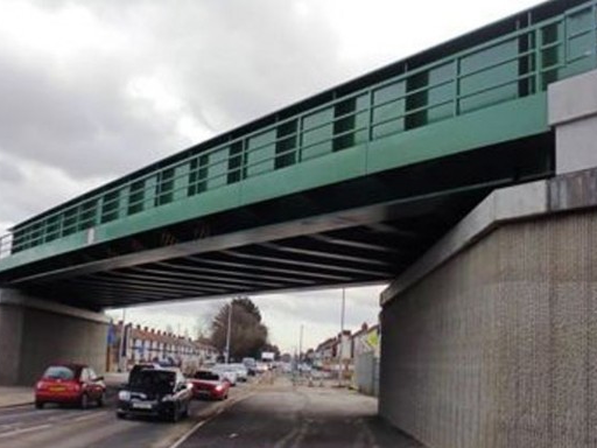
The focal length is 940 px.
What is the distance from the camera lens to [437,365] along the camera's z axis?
62.0 ft

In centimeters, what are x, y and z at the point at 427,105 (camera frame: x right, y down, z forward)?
(236, -216, 1716)

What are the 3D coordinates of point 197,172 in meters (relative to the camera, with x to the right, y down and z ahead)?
(-2.60, -1.34, 24.56)

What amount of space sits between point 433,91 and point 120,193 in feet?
48.1

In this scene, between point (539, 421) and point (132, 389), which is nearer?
point (539, 421)

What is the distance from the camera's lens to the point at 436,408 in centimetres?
1858

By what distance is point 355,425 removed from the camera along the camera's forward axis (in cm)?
2754

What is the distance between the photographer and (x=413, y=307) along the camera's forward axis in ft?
78.2

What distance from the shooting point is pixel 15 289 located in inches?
1716

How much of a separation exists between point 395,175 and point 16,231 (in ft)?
89.4

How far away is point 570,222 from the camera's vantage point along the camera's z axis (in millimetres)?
11886

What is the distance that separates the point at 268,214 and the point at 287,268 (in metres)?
8.77

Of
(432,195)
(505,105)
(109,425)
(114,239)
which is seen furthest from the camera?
(114,239)

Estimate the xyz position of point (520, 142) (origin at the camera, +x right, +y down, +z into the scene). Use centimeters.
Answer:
(345, -126, 1452)

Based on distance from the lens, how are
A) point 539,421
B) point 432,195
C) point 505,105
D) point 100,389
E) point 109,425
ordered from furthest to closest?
point 100,389
point 109,425
point 432,195
point 505,105
point 539,421

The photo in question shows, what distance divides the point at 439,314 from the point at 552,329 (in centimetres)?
741

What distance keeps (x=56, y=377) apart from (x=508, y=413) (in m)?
22.0

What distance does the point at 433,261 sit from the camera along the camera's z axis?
19.9 meters

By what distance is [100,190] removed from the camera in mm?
31595

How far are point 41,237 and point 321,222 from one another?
2000 cm

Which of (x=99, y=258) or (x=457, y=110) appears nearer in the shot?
(x=457, y=110)

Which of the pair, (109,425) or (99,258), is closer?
(109,425)

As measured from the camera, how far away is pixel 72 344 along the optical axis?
5270cm
